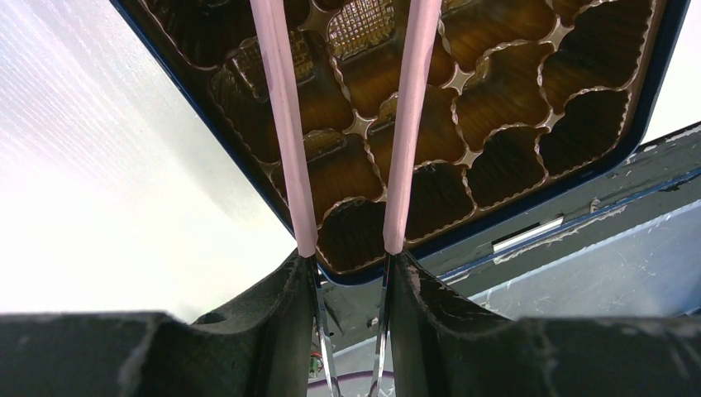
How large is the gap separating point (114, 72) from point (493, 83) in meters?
0.182

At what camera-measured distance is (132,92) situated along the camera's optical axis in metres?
0.157

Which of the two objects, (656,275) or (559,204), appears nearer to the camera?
(559,204)

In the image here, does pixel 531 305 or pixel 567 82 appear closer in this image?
pixel 567 82

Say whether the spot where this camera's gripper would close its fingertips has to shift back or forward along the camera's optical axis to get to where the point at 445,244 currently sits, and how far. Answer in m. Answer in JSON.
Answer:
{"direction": "forward", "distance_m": 0.051}

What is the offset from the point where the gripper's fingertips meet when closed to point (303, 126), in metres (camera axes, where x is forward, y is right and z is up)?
(0.004, -0.020, 0.050)

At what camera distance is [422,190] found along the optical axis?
0.707ft

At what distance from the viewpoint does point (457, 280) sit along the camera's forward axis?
0.336 metres

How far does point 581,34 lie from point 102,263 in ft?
0.959

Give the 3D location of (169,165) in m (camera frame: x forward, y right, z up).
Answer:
(0.185, -0.097, 0.018)

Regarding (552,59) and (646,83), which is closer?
(646,83)

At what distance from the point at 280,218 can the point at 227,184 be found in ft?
0.222

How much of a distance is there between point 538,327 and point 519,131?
189 mm

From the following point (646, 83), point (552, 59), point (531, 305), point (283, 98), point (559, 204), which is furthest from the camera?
point (531, 305)

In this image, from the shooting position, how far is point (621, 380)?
0.098 ft

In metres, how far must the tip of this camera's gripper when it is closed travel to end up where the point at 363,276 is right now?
0.058

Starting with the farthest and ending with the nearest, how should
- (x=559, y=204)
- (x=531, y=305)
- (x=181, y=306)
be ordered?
(x=531, y=305) → (x=559, y=204) → (x=181, y=306)

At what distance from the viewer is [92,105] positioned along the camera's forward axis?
0.156 meters

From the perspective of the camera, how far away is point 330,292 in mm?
296

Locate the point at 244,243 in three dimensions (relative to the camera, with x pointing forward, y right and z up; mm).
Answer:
(236, -74, -29)

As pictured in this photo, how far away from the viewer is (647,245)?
40.8 centimetres

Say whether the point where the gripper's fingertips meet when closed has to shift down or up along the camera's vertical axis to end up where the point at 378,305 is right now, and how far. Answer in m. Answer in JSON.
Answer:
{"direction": "down", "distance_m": 0.076}

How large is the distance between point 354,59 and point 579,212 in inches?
10.62

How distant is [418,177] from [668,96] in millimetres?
202

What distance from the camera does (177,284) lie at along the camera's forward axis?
0.244m

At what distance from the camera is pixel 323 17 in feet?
0.368

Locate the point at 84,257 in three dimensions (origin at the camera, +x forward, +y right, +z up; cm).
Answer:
(20.7, -15.9, -3.4)
